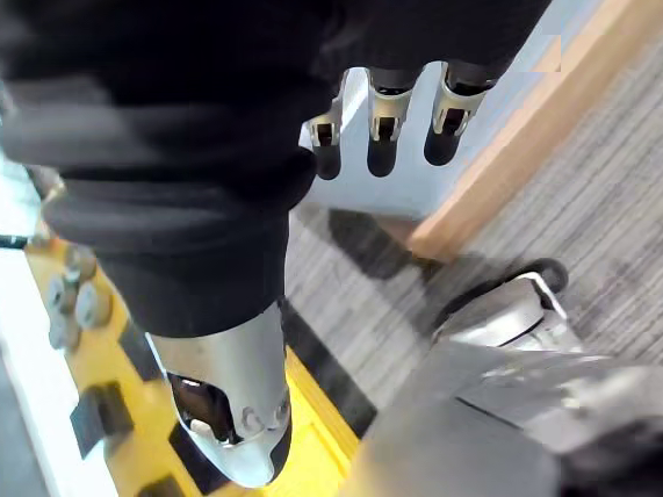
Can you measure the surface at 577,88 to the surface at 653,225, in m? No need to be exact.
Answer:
Roughly 0.22m
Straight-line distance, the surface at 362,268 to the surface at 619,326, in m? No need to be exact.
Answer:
Roughly 0.41m
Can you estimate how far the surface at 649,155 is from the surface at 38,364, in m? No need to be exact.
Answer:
Roughly 1.36m
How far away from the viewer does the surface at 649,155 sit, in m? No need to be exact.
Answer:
Roughly 0.50m
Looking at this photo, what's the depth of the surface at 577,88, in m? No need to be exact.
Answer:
Roughly 0.45m
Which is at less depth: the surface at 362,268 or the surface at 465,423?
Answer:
The surface at 465,423
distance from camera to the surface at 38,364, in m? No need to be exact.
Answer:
Roughly 0.91m
